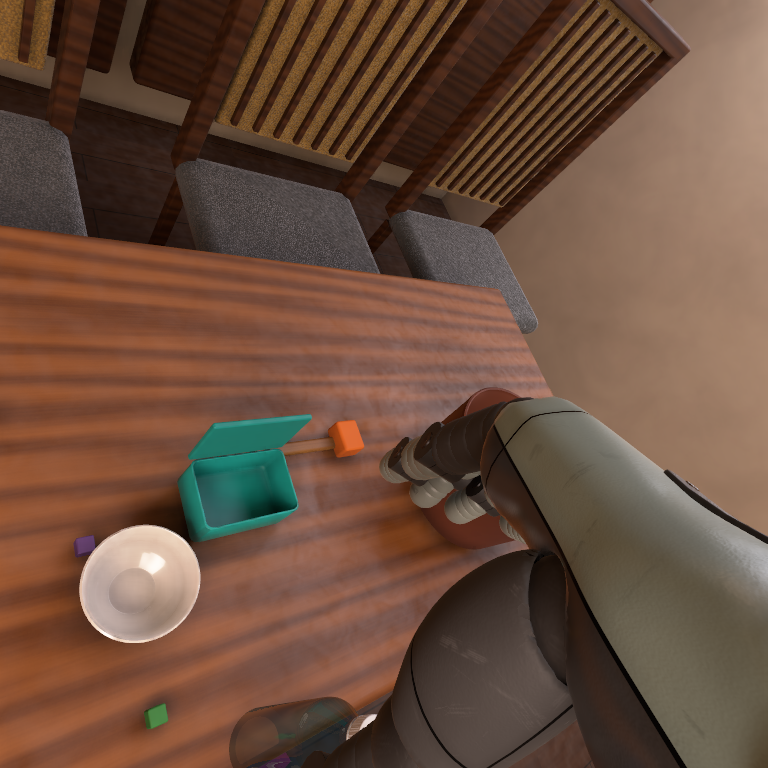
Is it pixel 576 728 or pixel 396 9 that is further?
pixel 576 728

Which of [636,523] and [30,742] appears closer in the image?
[636,523]

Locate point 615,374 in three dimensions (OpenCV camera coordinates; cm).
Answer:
(106.6, -4.4, 243.6)

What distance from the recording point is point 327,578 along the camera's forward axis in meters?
0.75

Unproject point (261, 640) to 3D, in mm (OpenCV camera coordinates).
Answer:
(-152, 317, 655)

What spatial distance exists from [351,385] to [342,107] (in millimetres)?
848

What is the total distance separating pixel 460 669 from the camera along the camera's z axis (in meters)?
0.09

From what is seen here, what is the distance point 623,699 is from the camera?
0.224ft

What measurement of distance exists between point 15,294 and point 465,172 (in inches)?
58.07

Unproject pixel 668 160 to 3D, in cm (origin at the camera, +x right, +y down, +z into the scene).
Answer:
(119.9, -94.2, 222.9)

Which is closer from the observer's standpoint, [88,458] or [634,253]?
[88,458]

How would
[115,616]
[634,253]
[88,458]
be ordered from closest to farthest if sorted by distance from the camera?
[115,616]
[88,458]
[634,253]

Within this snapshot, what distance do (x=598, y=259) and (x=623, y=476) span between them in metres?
2.63

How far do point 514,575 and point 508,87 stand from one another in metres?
1.70

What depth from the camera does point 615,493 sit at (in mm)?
93

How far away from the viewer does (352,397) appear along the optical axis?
37.10 inches

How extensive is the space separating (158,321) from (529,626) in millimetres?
799

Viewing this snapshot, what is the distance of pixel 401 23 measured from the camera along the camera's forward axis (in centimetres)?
125.0

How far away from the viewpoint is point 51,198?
1.06 meters

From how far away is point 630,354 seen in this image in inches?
93.76

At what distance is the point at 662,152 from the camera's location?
2.25 m

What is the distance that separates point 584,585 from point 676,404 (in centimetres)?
248.0

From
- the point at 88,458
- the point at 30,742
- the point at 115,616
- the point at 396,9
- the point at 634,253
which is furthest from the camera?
the point at 634,253
